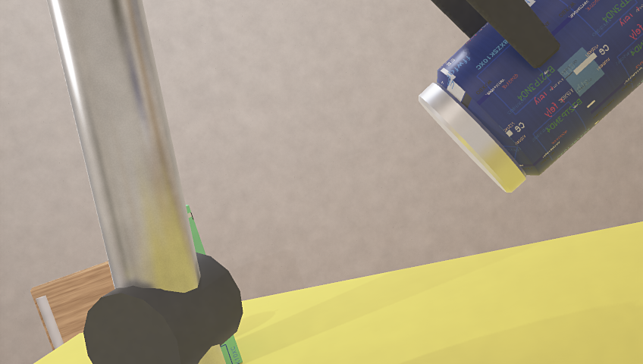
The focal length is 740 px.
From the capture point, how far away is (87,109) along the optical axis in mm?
516

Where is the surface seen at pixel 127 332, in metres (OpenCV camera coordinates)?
(-0.141, 0.109, 0.534)

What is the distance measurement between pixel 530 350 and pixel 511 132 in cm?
27.6

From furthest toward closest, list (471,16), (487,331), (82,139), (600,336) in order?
(487,331) → (600,336) → (82,139) → (471,16)

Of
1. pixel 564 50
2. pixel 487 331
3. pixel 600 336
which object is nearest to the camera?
pixel 564 50

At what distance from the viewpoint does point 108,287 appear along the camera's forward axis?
6.844 ft

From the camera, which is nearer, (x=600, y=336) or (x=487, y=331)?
(x=600, y=336)

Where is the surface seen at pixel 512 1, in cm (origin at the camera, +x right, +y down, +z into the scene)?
(9.6, -9.1, 37.2)

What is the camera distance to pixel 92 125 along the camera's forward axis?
0.518 m

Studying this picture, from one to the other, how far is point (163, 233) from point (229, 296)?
0.273 ft

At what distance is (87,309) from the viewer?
6.810 ft

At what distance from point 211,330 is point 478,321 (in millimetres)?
268

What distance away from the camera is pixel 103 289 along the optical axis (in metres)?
2.083

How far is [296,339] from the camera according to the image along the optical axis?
80.9cm

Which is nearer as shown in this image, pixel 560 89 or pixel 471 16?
pixel 560 89

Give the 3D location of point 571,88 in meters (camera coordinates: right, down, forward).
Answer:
(0.131, -0.049, 0.387)

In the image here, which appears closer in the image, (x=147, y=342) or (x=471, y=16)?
(x=471, y=16)

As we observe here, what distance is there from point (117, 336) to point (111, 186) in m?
0.110

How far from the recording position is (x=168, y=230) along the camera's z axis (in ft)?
1.769

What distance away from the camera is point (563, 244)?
0.842 meters

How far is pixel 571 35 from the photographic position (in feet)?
1.258

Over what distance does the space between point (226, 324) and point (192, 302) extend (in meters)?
0.043

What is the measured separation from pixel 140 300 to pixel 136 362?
5.0cm
